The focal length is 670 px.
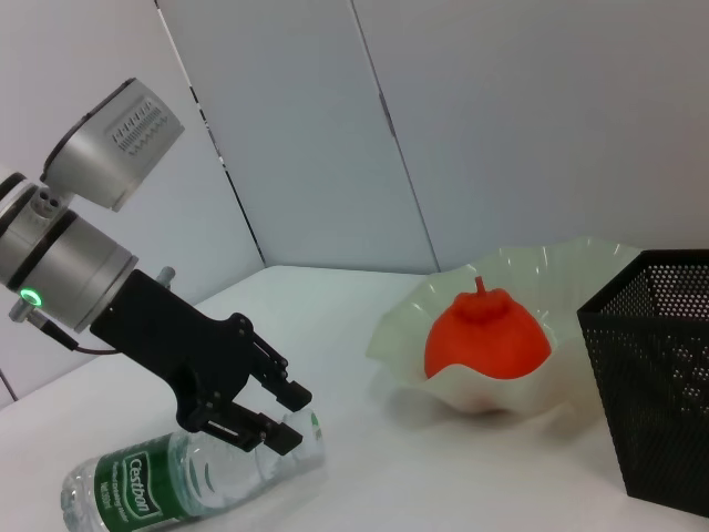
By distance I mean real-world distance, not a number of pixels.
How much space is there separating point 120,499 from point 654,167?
0.460 metres

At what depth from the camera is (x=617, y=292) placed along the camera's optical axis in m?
0.346

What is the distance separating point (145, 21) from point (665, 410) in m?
0.891

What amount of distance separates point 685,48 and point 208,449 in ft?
1.414

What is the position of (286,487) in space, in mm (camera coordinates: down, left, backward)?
(152, 52, -467)

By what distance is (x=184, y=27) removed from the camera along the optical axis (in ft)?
3.104

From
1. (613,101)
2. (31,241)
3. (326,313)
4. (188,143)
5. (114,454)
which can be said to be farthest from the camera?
(188,143)

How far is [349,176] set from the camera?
0.824m

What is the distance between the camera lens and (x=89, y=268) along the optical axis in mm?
367

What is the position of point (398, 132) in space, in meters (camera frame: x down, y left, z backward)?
(-0.146, -0.039, -0.725)

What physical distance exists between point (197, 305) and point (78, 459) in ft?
1.257

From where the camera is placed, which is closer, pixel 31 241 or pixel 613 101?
pixel 31 241

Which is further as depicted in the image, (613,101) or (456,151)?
(456,151)

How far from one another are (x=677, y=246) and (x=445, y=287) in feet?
0.623

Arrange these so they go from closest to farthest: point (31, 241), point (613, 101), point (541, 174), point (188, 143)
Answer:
point (31, 241) → point (613, 101) → point (541, 174) → point (188, 143)

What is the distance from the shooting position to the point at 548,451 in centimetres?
41.1

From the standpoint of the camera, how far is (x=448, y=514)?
0.386m

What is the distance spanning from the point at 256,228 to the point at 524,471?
739 millimetres

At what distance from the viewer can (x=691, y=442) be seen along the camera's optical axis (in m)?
0.310

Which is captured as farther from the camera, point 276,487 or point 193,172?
point 193,172

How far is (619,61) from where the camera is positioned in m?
0.515

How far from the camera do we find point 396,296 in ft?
2.463

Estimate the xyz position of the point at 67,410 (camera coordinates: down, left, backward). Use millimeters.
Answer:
(162, 334, -767)
